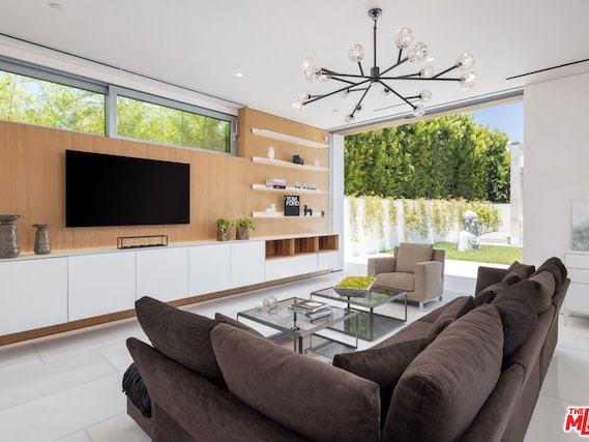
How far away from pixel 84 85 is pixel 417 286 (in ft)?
14.9

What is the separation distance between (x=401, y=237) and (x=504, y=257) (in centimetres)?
241

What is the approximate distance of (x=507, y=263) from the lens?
26.7 ft

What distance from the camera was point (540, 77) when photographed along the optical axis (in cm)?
407

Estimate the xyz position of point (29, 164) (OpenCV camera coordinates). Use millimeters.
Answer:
(-2573, -553, 3214)

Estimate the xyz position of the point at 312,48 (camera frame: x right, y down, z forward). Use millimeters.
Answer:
(169, -1702, 3362)

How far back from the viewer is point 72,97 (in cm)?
365

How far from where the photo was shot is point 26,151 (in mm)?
3192

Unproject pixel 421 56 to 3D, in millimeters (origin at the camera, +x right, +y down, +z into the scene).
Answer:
(869, -1128, 2367)

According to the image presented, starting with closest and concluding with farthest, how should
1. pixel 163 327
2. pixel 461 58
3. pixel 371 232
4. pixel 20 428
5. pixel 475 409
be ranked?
pixel 475 409, pixel 163 327, pixel 20 428, pixel 461 58, pixel 371 232

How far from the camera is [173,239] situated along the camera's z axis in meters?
4.39

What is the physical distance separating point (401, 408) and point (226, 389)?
63 cm

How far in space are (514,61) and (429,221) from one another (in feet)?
19.5

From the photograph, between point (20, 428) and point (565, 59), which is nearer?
point (20, 428)

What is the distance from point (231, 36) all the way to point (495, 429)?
10.9 feet

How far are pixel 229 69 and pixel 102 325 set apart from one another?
125 inches

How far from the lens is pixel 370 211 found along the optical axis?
8802mm

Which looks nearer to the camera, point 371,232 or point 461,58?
point 461,58

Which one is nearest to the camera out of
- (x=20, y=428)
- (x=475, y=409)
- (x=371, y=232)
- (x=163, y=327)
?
(x=475, y=409)

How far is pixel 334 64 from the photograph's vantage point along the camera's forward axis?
12.2 feet

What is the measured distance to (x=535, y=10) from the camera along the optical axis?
273cm

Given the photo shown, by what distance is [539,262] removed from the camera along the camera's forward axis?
14.2 ft

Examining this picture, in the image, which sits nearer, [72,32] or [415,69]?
[72,32]
